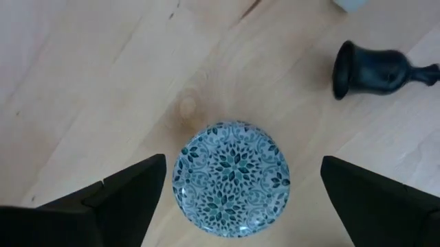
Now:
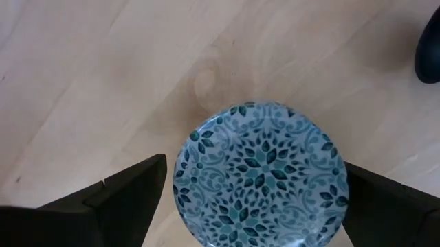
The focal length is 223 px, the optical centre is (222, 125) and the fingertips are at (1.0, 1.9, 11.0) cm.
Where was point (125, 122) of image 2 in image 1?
[127, 141]
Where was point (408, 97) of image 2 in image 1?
[331, 108]
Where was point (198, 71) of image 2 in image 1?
[182, 98]
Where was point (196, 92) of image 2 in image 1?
[182, 115]
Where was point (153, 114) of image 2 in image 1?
[149, 133]
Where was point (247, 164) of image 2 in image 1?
[222, 165]
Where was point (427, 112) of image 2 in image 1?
[344, 119]
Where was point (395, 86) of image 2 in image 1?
[322, 101]
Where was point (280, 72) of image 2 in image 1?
[242, 95]
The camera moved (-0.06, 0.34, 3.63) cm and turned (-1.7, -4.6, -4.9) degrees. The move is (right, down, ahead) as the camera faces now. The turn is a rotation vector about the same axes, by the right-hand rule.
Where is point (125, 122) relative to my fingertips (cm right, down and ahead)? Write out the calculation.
In image 1: (127, 141)
Lens distortion: small
Corrected for the turn = (127, 141) rotated by (1.7, 4.6, 4.9) degrees = (147, 127)
Shift in x = 147 - 125 = 22 px
Pixels from centre = 147 - 222 = -75 px
Depth = (focal length * move right - pixels from centre * move ahead) / shift = (223 * (-0.06) - (-75) * 3.63) / 22 = (-13.38 - (-272.25)) / 22 = 258.87 / 22 = 11.8 cm
Right of the camera = (x - centre x) * depth / focal length = (125 - 222) * 11.8 / 223 = -5.1 cm
Down from the camera = (y - centre y) * depth / focal length = (122 - 125) * 11.8 / 223 = -0.2 cm
From the fingertips = (right, down, depth) - fingertips = (-5.1, -0.2, 11.8) - (1.0, 1.9, 11.0) = (-6.1, -2.1, 0.8) cm
Is that point where the fingertips would close? no
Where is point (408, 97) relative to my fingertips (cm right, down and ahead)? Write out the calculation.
In image 1: (331, 108)
Lens distortion: small
Corrected for the turn = (331, 108) rotated by (1.7, 4.6, 4.9) degrees = (356, 111)
Shift in x = 356 - 408 = -52 px
Pixels from centre = 356 - 222 = 134 px
Depth = (focal length * move right - pixels from centre * move ahead) / shift = (223 * (-0.06) - 134 * 3.63) / (-52) = (-13.38 - 486.42) / (-52) = -499.8 / (-52) = 9.6 cm
Right of the camera = (x - centre x) * depth / focal length = (408 - 222) * 9.6 / 223 = 8.0 cm
Down from the camera = (y - centre y) * depth / focal length = (97 - 125) * 9.6 / 223 = -1.2 cm
From the fingertips = (right, down, depth) - fingertips = (8.0, -1.2, 9.6) - (1.0, 1.9, 11.0) = (7.0, -3.1, -1.4) cm
Is that point where the fingertips would close? no
